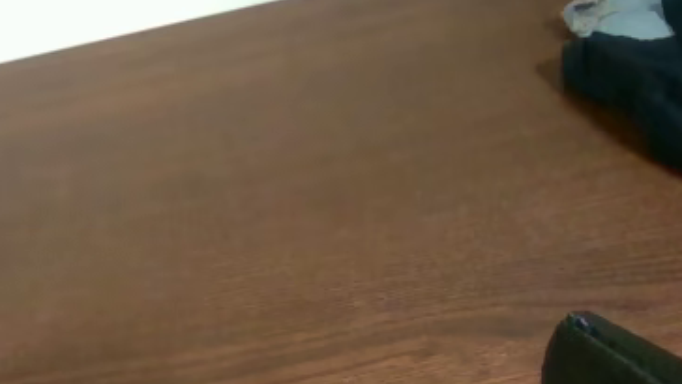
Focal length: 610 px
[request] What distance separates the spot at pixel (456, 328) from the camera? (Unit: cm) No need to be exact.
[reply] 28
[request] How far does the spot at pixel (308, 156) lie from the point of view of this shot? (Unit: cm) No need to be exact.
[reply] 39
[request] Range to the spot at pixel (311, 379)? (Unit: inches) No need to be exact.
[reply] 11
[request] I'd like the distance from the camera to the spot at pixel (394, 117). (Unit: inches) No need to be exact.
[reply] 16
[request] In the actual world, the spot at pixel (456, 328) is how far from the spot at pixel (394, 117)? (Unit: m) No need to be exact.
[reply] 0.17
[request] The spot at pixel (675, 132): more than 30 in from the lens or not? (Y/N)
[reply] N
